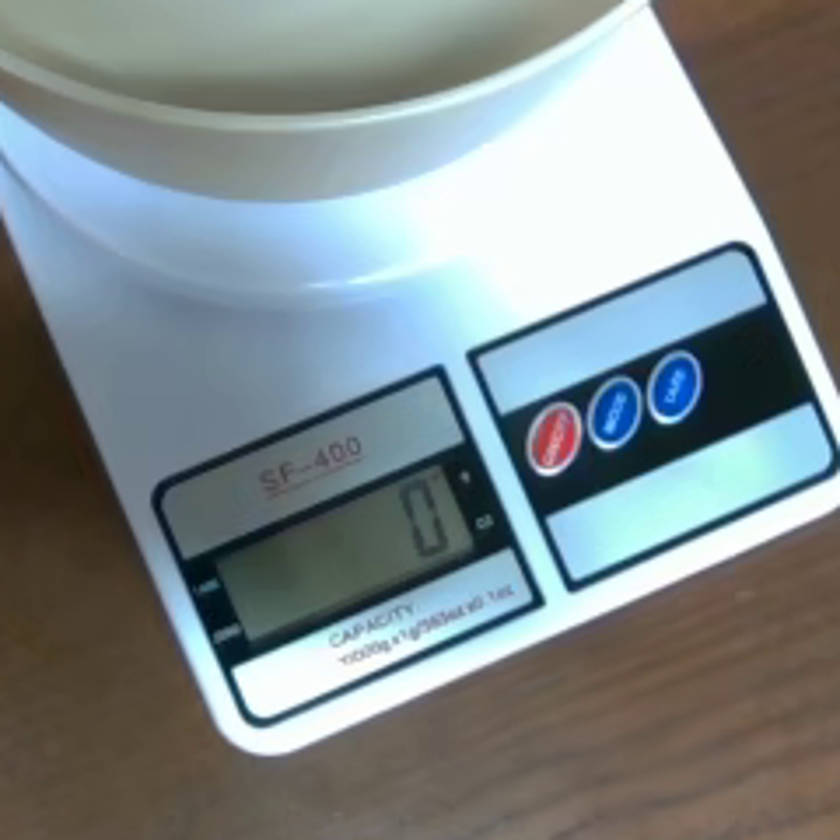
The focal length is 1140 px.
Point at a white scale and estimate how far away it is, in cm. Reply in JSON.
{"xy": [463, 397], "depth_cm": 24.0}
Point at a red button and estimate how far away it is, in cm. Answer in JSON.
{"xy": [554, 432], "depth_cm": 24.1}
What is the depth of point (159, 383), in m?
0.239
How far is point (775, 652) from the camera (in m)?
0.253
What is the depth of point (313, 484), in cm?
23.8
